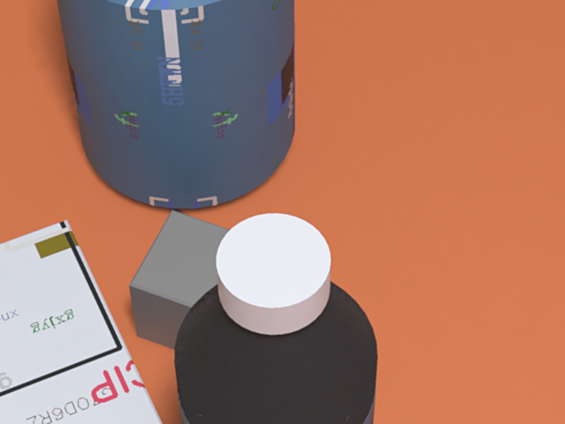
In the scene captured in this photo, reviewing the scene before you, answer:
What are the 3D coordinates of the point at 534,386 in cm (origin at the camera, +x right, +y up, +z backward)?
(9.0, -6.2, -58.1)

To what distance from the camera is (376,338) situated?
0.593 meters

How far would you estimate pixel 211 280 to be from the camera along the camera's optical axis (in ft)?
1.859

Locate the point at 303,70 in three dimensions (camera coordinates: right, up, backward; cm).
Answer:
(0.9, 5.8, -67.0)

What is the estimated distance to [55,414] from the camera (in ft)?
1.683

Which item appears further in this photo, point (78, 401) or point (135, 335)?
point (135, 335)

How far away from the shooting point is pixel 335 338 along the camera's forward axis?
17.51 inches

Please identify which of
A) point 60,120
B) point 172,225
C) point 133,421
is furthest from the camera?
point 60,120

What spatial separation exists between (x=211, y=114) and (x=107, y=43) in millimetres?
48

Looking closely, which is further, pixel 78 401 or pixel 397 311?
pixel 397 311

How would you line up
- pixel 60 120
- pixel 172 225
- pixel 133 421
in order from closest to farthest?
pixel 133 421, pixel 172 225, pixel 60 120

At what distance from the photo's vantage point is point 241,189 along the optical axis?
621 mm

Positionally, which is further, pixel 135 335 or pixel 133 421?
pixel 135 335

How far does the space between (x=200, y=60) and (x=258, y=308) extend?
15.6cm

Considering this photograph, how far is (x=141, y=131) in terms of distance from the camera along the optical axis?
1.925 feet

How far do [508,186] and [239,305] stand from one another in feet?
0.768

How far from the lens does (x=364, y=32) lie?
0.681 metres

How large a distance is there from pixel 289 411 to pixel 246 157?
180mm

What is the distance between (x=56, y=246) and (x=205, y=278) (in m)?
0.053

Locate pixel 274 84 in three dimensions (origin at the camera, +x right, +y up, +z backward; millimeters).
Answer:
(-3, 46, -591)

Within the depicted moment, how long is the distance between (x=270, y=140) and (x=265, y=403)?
0.615ft

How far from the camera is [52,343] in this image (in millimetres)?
529

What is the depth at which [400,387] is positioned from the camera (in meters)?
0.581
